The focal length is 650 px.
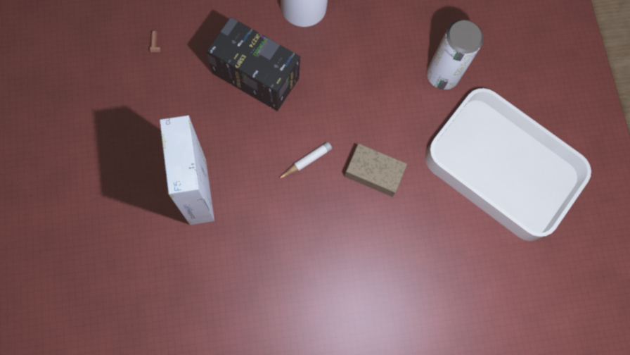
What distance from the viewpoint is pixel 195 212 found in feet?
2.880

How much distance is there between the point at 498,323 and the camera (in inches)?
36.60

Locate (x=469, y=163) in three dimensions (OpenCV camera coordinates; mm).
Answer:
(237, -22, 990)

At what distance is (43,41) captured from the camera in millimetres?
1014

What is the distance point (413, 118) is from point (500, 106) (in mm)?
135

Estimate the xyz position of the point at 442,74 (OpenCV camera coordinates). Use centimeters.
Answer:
(19.2, -15.5, 97.3)

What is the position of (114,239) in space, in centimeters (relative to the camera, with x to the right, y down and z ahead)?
(-29.0, 9.0, 93.6)

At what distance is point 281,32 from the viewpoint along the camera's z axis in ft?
3.404

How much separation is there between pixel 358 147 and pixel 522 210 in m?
0.265

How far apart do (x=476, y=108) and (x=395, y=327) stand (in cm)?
36.3

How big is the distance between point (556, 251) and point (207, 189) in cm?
52.3

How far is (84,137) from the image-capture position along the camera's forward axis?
3.199 ft

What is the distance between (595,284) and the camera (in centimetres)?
95.1

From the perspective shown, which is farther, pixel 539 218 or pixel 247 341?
pixel 539 218

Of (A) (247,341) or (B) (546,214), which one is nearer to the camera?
(A) (247,341)

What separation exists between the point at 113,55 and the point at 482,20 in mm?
597

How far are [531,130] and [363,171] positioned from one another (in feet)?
0.891

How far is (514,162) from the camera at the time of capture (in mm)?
994

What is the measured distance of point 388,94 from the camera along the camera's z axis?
1018mm

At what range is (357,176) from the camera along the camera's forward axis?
0.950m
